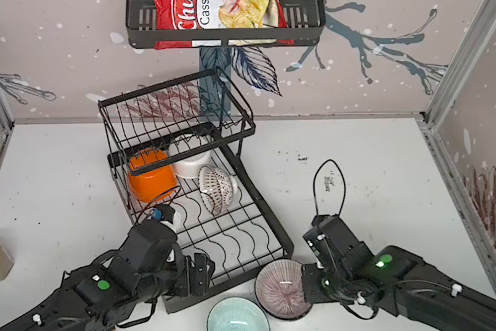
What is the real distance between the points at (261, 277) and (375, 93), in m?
0.642
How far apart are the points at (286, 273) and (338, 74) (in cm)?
57.0
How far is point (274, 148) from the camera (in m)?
1.179
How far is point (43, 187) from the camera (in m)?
1.095
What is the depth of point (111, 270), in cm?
63.1
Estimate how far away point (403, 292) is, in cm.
56.4
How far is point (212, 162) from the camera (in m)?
1.105
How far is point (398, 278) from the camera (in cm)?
57.5
